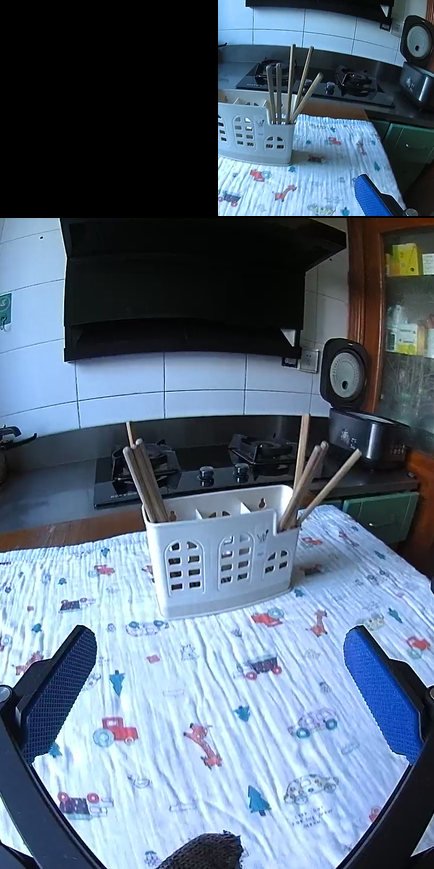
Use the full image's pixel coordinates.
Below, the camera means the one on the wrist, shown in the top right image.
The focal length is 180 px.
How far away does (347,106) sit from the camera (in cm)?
75.7

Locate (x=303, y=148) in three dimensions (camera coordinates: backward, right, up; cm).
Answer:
(-44.0, -5.5, -10.0)

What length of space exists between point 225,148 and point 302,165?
17.9 cm

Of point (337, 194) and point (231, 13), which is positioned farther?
point (231, 13)

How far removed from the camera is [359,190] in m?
0.105

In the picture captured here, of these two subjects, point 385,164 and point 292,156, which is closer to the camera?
point 292,156

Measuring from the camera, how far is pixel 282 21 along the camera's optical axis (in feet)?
3.420

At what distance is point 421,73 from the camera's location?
2.807 feet

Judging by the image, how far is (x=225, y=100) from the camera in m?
0.350

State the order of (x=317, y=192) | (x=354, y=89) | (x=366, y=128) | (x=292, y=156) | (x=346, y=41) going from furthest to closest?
(x=346, y=41), (x=354, y=89), (x=366, y=128), (x=292, y=156), (x=317, y=192)

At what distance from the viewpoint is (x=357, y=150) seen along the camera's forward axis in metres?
0.473

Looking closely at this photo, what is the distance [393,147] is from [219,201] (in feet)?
2.556

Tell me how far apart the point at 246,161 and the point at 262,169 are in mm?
43

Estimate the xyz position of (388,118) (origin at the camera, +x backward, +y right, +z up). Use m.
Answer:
(-0.783, 0.286, -0.042)

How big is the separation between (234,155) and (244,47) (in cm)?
94.6

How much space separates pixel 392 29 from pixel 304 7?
23.75 inches

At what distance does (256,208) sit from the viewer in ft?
0.856

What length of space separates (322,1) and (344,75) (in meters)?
0.475

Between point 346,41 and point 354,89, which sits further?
point 346,41

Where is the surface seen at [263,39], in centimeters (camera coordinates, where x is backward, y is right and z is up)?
(-108.6, -38.8, 46.4)

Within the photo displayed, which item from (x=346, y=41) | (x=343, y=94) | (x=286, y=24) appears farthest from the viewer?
(x=346, y=41)

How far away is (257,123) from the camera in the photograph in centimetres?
31.4

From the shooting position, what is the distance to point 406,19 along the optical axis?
0.928 m
